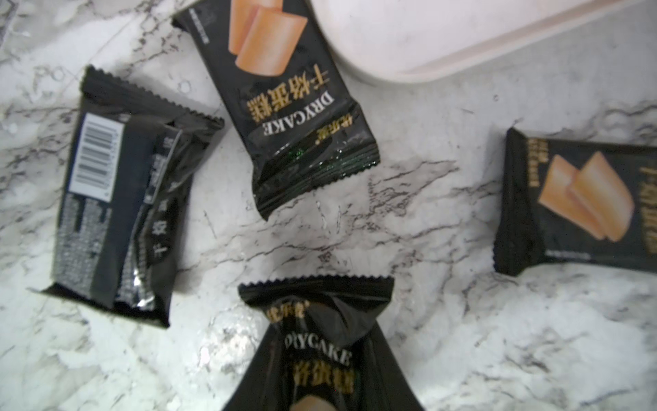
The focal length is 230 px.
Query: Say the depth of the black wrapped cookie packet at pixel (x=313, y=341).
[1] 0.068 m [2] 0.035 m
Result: 1
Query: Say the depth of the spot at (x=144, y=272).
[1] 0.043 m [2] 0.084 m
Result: 2
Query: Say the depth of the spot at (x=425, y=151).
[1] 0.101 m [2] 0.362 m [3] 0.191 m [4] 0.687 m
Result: 1
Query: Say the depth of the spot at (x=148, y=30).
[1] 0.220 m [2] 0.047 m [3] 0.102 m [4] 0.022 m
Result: 3
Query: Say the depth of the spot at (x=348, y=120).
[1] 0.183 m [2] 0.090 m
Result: 2
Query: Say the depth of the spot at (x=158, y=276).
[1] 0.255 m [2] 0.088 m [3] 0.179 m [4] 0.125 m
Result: 2
